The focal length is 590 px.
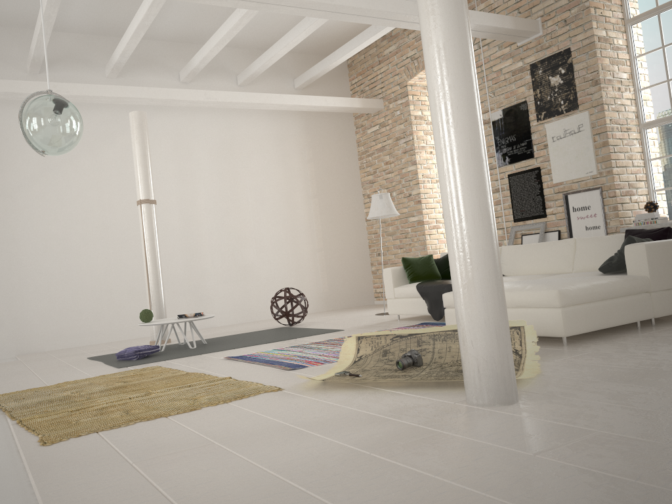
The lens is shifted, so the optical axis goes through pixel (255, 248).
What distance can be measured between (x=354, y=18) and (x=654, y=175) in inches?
164

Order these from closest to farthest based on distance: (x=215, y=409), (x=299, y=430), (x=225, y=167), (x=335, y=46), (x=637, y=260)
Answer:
(x=299, y=430), (x=215, y=409), (x=637, y=260), (x=225, y=167), (x=335, y=46)

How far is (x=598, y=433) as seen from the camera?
7.28 ft

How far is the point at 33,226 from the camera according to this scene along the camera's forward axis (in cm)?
851

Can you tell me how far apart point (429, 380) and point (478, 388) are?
0.48 metres

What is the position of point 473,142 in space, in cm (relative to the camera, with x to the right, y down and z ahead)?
(105, -51, 281)

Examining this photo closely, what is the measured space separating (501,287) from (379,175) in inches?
319

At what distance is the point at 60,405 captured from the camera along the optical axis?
398cm

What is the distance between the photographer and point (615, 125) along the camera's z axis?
7010 mm

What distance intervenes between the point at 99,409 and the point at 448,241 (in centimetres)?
234

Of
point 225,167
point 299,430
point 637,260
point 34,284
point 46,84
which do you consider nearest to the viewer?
point 299,430

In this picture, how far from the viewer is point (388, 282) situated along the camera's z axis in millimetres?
7436

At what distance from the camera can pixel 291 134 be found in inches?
418

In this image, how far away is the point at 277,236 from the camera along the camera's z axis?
405 inches

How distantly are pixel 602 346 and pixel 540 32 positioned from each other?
515 cm

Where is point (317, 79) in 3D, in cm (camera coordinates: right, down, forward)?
(117, -318, 1098)

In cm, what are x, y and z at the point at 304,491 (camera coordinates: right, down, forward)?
(16, 81, 196)

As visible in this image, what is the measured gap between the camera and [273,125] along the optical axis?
34.3ft

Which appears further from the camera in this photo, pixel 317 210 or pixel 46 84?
pixel 317 210

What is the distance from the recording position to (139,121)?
306 inches

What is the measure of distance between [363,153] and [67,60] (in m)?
5.47

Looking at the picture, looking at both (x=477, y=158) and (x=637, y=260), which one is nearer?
(x=477, y=158)

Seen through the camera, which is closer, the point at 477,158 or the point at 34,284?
the point at 477,158
